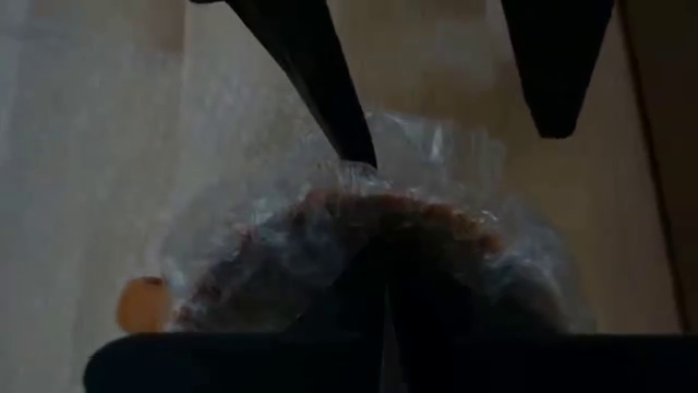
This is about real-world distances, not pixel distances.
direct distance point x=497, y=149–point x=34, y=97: 236 mm
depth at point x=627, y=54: 197 mm
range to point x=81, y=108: 174 mm
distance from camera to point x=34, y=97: 173 mm
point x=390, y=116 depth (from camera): 178 mm
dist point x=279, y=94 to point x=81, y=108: 98 mm
